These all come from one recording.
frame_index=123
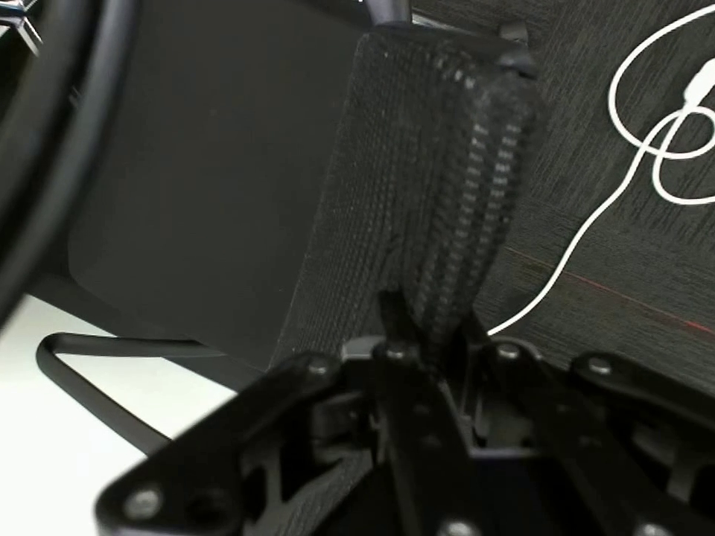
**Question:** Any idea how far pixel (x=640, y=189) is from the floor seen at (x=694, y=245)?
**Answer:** 0.147 m

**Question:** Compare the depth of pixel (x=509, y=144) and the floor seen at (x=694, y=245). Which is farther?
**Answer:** The floor seen at (x=694, y=245)

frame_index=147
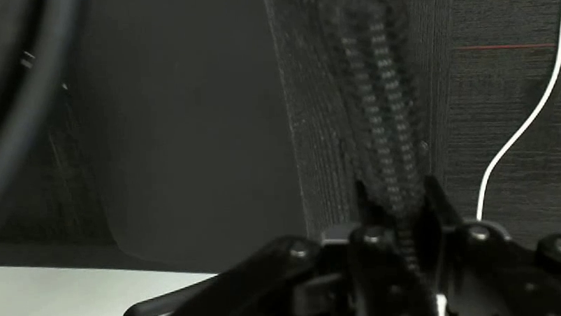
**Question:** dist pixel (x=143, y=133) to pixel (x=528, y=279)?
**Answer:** 0.676 m

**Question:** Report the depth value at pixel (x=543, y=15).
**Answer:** 0.993 m

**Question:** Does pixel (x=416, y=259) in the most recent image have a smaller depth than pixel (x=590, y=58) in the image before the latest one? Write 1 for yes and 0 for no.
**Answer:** 1

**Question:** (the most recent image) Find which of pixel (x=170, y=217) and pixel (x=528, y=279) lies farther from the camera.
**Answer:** Pixel (x=170, y=217)

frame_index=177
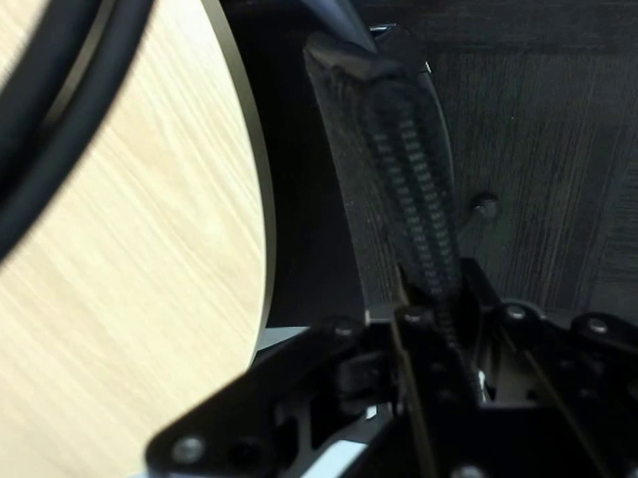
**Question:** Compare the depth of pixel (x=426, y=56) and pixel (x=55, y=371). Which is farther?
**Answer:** Pixel (x=426, y=56)

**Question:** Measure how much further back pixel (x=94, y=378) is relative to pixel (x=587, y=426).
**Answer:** 0.452 m

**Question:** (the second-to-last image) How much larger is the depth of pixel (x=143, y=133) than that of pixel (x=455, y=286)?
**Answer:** 0.603 m

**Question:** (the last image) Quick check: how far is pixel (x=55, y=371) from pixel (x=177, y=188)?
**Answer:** 0.287 m

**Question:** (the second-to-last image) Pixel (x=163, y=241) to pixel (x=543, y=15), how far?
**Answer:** 0.834 m

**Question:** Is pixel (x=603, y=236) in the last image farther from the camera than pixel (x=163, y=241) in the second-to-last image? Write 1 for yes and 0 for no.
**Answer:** 1

